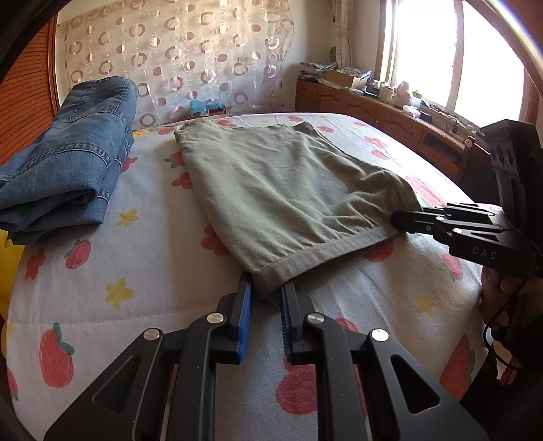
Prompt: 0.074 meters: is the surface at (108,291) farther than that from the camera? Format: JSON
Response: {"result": true}

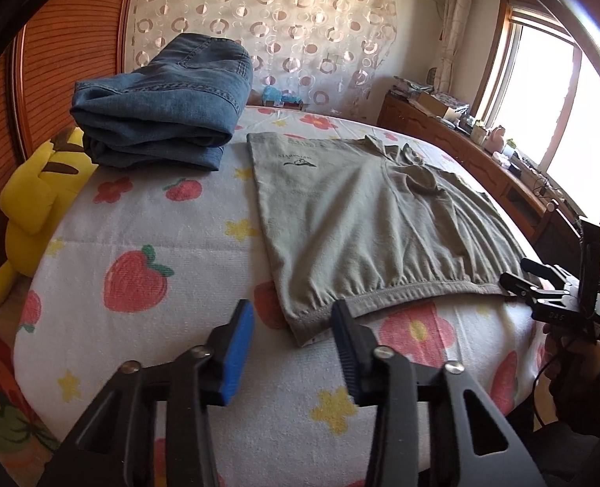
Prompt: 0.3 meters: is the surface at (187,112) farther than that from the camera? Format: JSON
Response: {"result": false}

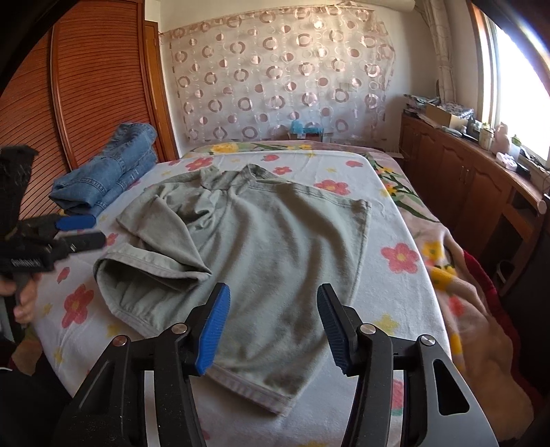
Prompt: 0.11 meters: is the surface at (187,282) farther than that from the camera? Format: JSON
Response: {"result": true}

